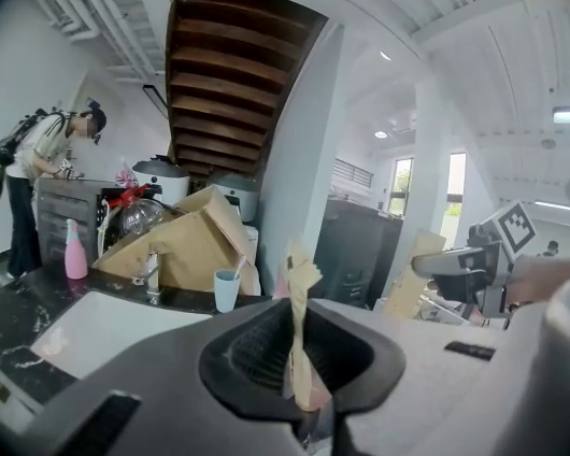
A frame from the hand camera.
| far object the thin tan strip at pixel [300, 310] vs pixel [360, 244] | pixel [360, 244] |
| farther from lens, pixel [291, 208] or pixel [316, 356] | pixel [291, 208] |
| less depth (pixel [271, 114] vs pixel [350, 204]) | pixel [350, 204] |
